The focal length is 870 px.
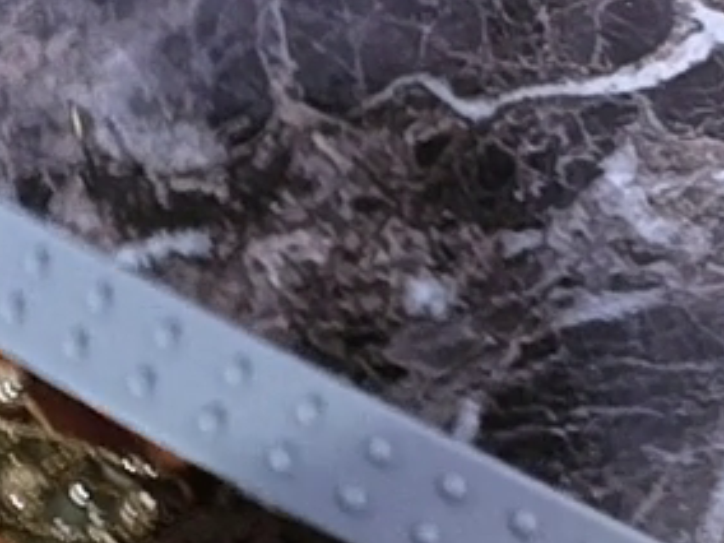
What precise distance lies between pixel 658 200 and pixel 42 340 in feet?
0.397

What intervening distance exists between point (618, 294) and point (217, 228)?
0.239ft

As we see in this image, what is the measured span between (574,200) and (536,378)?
3.3 centimetres

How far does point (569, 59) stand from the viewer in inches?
6.28

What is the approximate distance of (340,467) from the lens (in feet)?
0.218

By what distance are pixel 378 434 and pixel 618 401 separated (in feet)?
0.313

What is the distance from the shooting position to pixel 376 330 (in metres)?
0.152

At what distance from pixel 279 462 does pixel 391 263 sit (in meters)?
0.090

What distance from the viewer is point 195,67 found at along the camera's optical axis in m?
0.159

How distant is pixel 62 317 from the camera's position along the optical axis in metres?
0.068

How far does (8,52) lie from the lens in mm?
160

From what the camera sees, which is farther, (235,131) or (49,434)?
(235,131)

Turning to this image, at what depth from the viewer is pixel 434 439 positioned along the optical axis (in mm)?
67

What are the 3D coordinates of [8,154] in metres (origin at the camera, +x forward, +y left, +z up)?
(0.157, 0.067, 0.023)

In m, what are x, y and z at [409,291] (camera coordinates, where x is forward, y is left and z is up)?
(0.153, -0.008, -0.004)

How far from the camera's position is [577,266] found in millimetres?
154

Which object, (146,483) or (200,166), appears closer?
(146,483)

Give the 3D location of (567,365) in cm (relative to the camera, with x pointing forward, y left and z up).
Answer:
(15.1, -3.6, -1.7)

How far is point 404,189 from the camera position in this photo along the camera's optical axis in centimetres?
15.6

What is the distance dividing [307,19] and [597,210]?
0.213 feet
